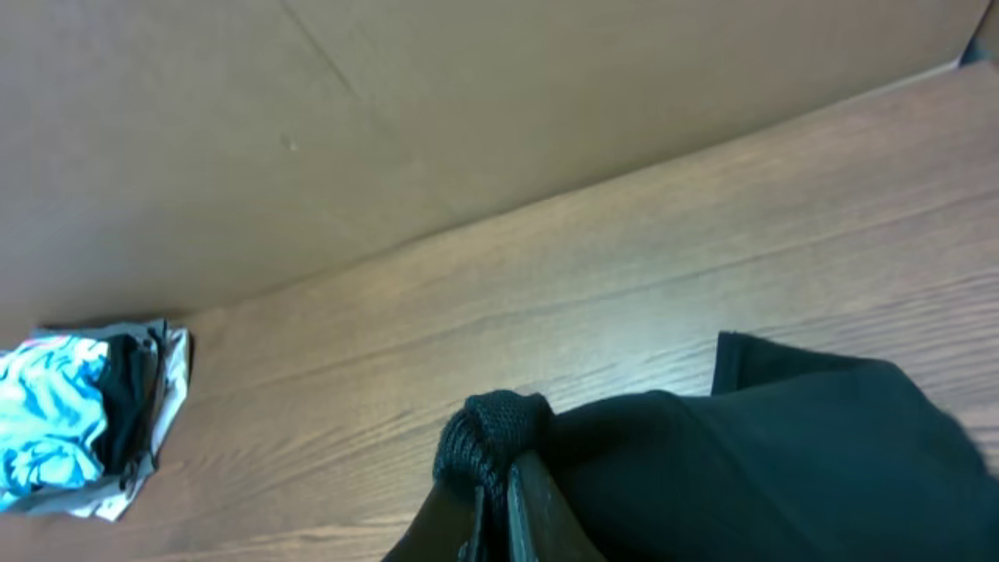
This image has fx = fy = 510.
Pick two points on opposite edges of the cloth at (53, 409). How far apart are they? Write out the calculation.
Physical size ≈ 21.2 cm
Edges: (53, 336), (53, 486)
Size in the image = 486 - 336 = 150 px
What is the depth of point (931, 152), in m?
0.564
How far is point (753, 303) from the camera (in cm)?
55.8
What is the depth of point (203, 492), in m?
0.699
